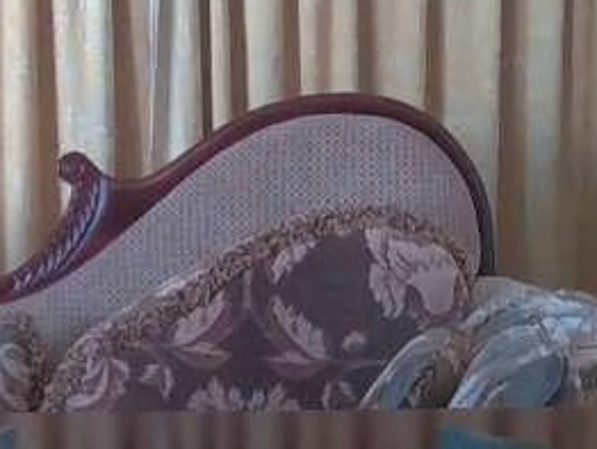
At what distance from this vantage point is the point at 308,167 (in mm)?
1699

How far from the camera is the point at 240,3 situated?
2.261m

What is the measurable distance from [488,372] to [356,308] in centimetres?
43.5

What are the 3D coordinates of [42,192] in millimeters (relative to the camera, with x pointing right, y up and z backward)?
(-650, 81, -2202)

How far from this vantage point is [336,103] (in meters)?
1.762

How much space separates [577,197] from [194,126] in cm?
100.3

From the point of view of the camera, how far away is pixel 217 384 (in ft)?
4.708

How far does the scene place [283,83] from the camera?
90.51 inches

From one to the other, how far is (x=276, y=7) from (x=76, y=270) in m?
0.936

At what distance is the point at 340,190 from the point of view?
1.684 m

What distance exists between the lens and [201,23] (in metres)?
2.228

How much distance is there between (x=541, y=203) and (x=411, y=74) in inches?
18.70

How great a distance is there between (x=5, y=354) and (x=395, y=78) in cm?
127.0

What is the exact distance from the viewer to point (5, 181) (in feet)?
7.189

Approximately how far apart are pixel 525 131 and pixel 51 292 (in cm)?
130.9

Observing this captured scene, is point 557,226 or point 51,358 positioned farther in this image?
point 557,226

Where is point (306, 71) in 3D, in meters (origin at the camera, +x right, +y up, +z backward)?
(0.015, 0.391, -2.313)

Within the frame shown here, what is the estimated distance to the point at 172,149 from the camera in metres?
2.215

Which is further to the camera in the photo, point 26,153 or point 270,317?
point 26,153

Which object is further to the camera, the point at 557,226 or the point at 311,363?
the point at 557,226

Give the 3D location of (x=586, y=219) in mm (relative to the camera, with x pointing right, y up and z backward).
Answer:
(733, 10, -2401)
